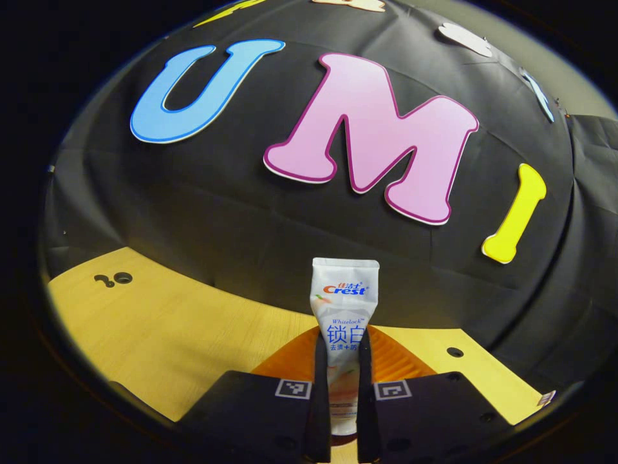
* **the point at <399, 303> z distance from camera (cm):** 41.8
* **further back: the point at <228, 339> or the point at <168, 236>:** point at <168, 236>
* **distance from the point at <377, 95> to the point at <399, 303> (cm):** 49.6
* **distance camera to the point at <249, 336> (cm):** 33.3
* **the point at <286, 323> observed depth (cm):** 40.3
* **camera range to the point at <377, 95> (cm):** 27.1
